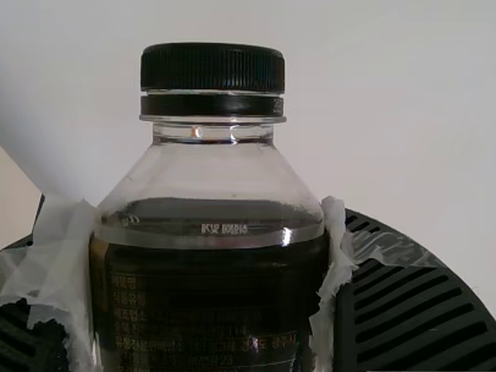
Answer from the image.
(1) How long is the black cap from one end to the other (cm)? Digits only.
Solution: 3.2
